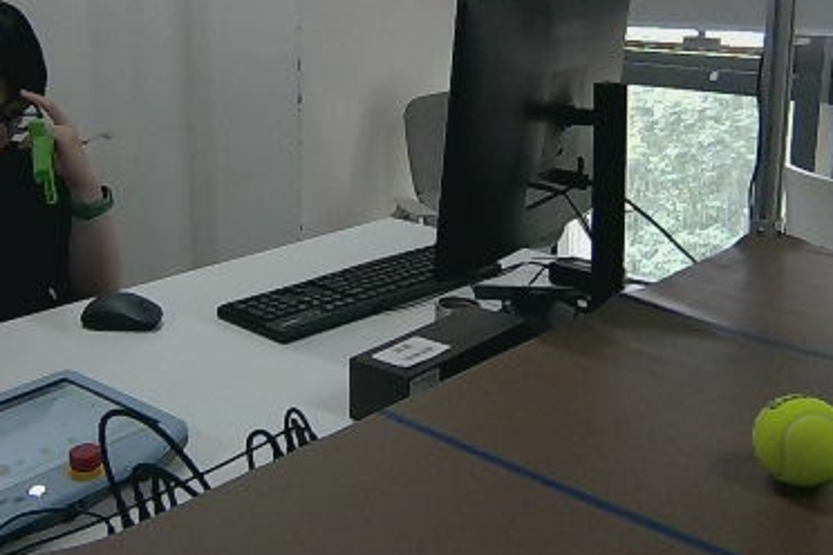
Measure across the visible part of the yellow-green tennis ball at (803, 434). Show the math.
Physical span ~ 6.5 cm
Opposite edges: (803, 394), (803, 486)
Span in the image = 486 - 394 = 92 px
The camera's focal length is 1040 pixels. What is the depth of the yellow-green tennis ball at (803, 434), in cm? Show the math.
Distance = focal length * physical span / span in the image = 1040 * 6.5 / 92 = 73.5 cm
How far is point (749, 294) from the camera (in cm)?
119.2
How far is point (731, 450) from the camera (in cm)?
82.4
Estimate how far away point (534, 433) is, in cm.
85.1
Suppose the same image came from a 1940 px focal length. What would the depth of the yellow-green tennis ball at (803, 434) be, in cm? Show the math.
Distance = focal length * physical span / span in the image = 1940 * 6.5 / 92 = 137.1 cm
